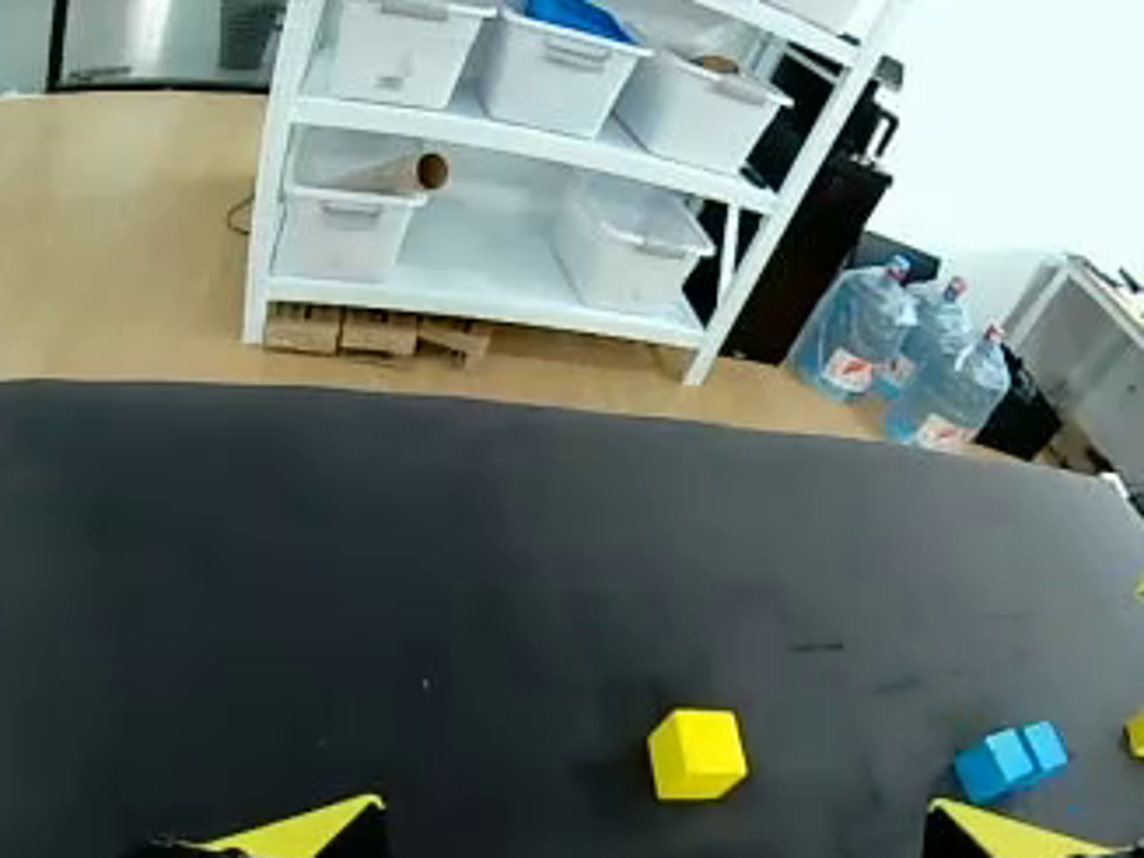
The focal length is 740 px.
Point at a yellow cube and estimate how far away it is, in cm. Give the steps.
Position in the image: (701, 744)
Edge pixels: (651, 762), (744, 746)
Size in the image = √((744 − 651)² + (762 − 746)²) = 94 px
True size ≈ 4.0 cm
Depth = focal length × true size ÷ size in the image = 740 × 4.0 ÷ 94 = 31.5 cm
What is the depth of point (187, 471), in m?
0.32
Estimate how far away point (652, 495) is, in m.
0.44
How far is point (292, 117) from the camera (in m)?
1.08
